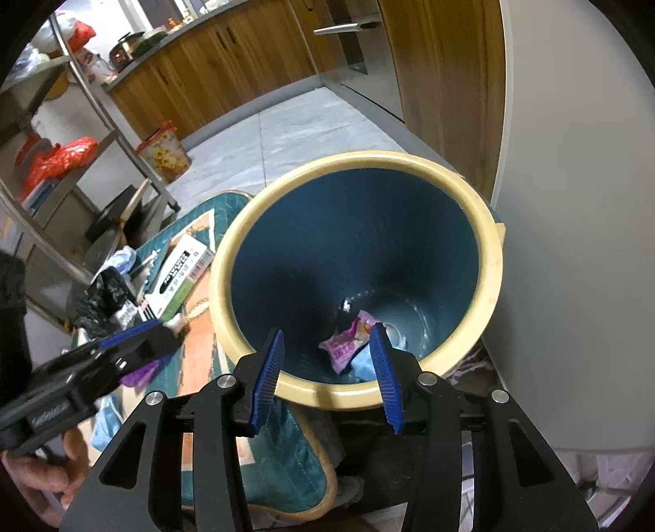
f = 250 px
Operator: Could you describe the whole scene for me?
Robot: A dark blue bin with a pale yellow rim sits in the middle, holding a few bits of rubbish, with black gripper jaws in the foreground. To its left, a green and orange mat is scattered with a small box, a black plastic bag and other odds and ends, next to a metal rack. Behind are wooden kitchen cabinets and a grey tiled floor, with a smooth grey surface on the right.
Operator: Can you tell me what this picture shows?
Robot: A black gripper with blue-tipped jaws is held near a round bin with a cream rim, with a cluttered mat beside it and a kitchen in the background.
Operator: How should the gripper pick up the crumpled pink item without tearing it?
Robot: Reach in from above and pinch it gently, since it looks thin and flimsy.
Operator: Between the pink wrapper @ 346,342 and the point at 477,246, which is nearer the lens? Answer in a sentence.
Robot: I'd say the point at 477,246.
